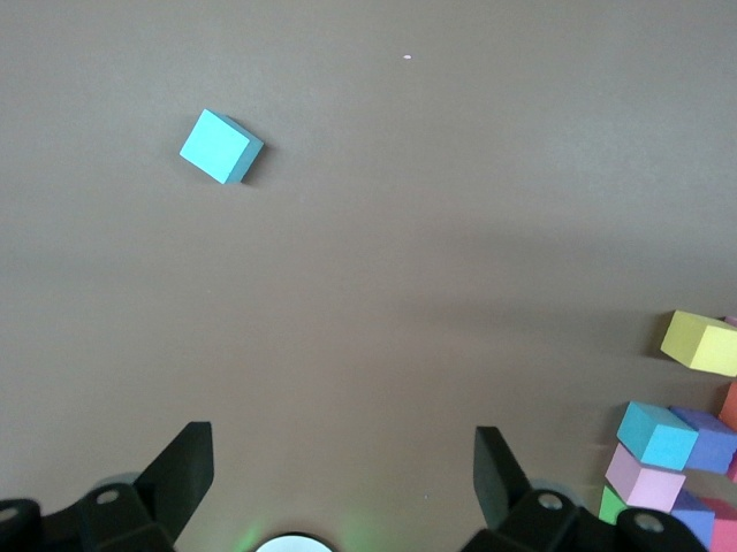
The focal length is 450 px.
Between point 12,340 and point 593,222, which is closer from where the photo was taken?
point 593,222

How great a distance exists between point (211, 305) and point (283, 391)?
0.158m

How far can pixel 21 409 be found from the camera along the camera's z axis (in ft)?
2.110

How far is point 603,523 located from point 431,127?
0.505 meters

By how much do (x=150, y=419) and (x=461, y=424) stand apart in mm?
452

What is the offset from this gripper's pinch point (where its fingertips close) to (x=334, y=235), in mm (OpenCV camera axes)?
(-38, -122, 414)

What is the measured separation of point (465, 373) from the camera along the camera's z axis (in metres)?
0.625

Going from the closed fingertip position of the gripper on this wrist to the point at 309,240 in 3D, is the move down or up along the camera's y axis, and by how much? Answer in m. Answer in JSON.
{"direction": "up", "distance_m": 0.114}

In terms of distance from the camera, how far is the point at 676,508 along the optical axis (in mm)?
618

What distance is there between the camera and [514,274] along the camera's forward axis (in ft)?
1.935

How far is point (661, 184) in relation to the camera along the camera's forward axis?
0.561m

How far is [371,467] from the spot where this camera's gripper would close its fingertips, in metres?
0.544

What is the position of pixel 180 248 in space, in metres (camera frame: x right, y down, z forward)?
(-0.252, -0.042, 0.585)

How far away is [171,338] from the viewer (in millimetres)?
615

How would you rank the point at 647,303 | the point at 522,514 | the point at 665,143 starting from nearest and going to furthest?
the point at 522,514
the point at 665,143
the point at 647,303

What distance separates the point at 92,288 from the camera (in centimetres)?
59.8

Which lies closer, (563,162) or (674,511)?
(563,162)

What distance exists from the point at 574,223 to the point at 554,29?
0.764ft

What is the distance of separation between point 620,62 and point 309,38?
37.0 cm

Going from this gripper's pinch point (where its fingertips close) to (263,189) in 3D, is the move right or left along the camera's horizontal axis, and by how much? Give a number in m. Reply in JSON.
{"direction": "left", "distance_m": 0.128}

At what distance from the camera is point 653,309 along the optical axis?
602mm

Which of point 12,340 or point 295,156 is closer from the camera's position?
point 295,156

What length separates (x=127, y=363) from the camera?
625mm

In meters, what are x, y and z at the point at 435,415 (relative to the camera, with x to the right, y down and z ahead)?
(0.092, 0.194, 0.641)

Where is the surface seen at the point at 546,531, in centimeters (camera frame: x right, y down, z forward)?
(3.7, 5.4, 9.4)

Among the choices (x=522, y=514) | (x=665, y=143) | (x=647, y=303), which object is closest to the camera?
(x=522, y=514)

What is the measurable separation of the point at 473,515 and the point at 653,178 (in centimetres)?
54.5
